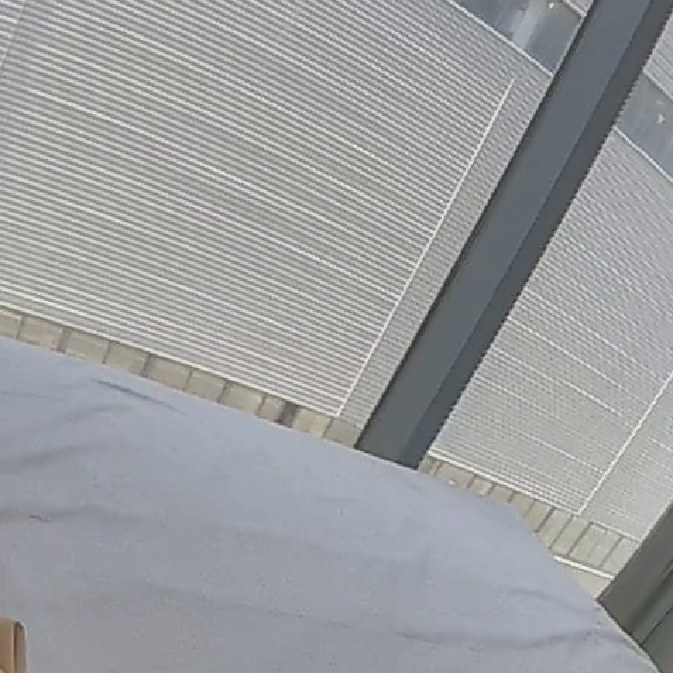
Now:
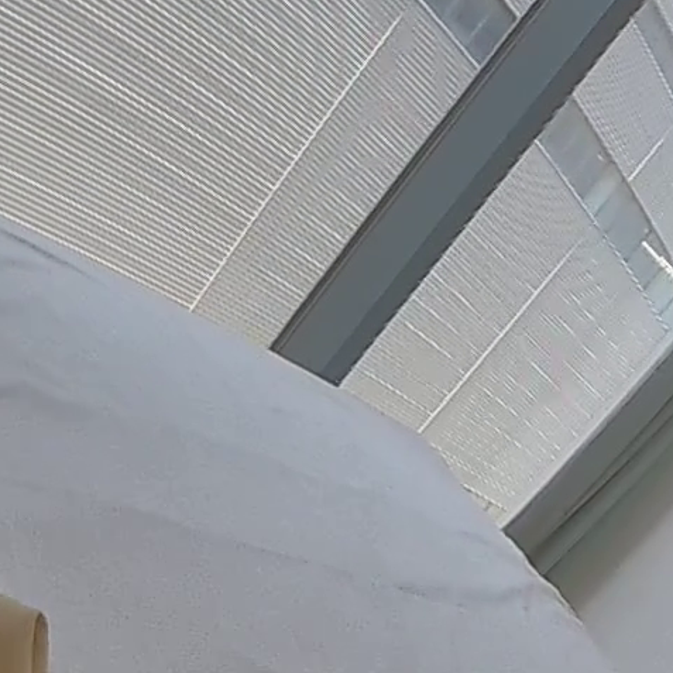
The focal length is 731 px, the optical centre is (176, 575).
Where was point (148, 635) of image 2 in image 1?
[146, 662]
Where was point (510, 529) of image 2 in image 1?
[620, 581]
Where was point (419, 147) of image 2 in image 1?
[463, 244]
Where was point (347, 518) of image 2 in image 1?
[371, 582]
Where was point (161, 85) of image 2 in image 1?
[222, 237]
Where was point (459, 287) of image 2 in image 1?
[521, 362]
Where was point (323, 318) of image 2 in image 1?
[399, 407]
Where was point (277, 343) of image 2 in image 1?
[363, 434]
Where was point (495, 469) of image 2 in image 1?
[597, 524]
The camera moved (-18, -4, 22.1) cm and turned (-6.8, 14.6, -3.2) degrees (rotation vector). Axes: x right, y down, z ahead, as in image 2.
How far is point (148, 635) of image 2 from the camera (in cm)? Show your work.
Match in image 1: (146, 662)
Lens distortion: small
Without the rotation = (146, 662) rotated by (6.8, -14.6, 3.2) degrees = (-49, 569)
Disparity in x = -49 - 148 = -197 px
Pixels from centre = -49 - 176 = -225 px
Depth = (focal length * move right - pixels from centre * move ahead) / disparity = (731 * (-18) - (-225) * 22.1) / (-197) = (-13158 - (-4972.5)) / (-197) = -8185.5 / (-197) = 41.6 cm
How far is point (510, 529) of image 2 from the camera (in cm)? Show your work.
Match in image 1: (620, 581)
Lens distortion: too large to triangulate
Depth ~ 198.7 cm
